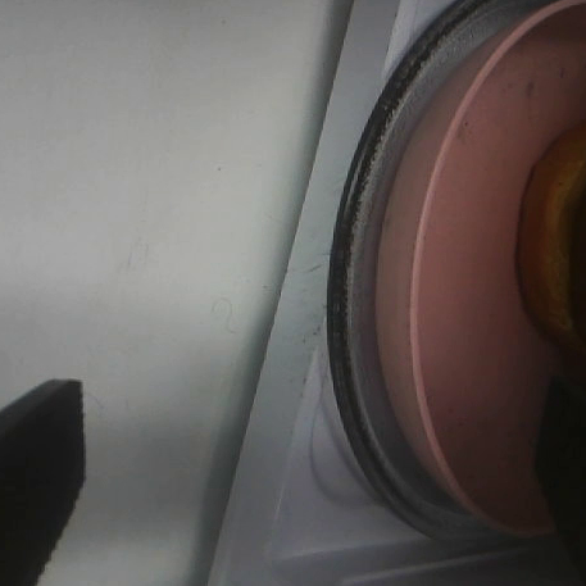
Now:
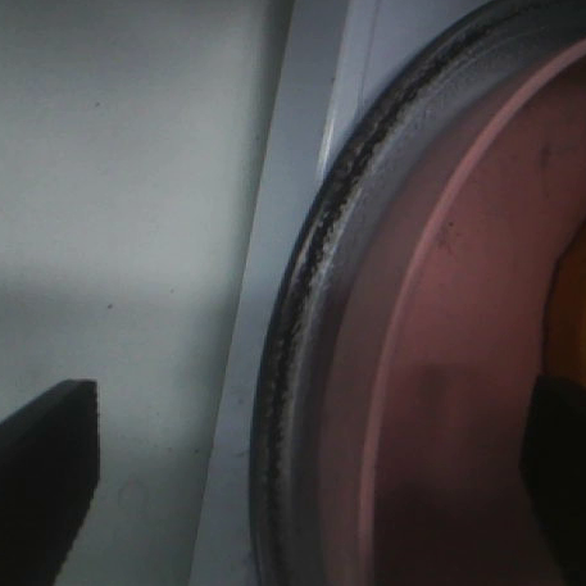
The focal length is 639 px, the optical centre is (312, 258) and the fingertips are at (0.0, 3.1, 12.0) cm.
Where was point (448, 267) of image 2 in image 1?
[462, 154]
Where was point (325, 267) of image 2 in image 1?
[385, 140]
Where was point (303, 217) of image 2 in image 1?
[374, 102]
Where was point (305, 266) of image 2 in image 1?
[374, 135]
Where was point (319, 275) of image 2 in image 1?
[381, 143]
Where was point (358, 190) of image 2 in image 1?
[409, 91]
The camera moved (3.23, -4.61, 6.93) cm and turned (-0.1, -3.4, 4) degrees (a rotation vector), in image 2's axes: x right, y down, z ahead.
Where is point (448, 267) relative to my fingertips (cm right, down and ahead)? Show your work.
Match in image 1: (462, 154)
Lens distortion: small
Corrected for the turn = (462, 154) rotated by (0.1, 3.4, -4) degrees = (495, 140)
Shift in y = 140 - 267 = -127 px
Pixels from centre = 140 - 258 = -118 px
Depth = (focal length · move down - pixels from centre · move ahead) / shift = (639 · (-4.61) - (-118) · 6.93) / (-127) = (-2945.79 - (-817.74)) / (-127) = -2128.05 / (-127) = 16.8 cm
Right of the camera = (x - centre x) · depth / focal length = (448 - 312) · 16.8 / 639 = 3.6 cm
Down from the camera = (y - centre y) · depth / focal length = (267 - 258) · 16.8 / 639 = 0.2 cm
From the fingertips = (right, down, depth) - fingertips = (3.6, 0.2, 16.8) - (0.0, 3.1, 12.0) = (3.6, -2.9, 4.8) cm
Between the fingers? no
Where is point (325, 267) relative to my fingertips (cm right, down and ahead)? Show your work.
Match in image 1: (385, 140)
Lens distortion: small
Corrected for the turn = (385, 140) rotated by (0.1, 3.4, -4) degrees = (415, 132)
Shift in y = 132 - 267 = -135 px
Pixels from centre = 132 - 258 = -126 px
Depth = (focal length · move down - pixels from centre · move ahead) / shift = (639 · (-4.61) - (-126) · 6.93) / (-135) = (-2945.79 - (-873.18)) / (-135) = -2072.61 / (-135) = 15.4 cm
Right of the camera = (x - centre x) · depth / focal length = (325 - 312) · 15.4 / 639 = 0.3 cm
Down from the camera = (y - centre y) · depth / focal length = (267 - 258) · 15.4 / 639 = 0.2 cm
From the fingertips = (right, down, depth) - fingertips = (0.3, 0.2, 15.4) - (0.0, 3.1, 12.0) = (0.3, -2.9, 3.4) cm
Between the fingers? no
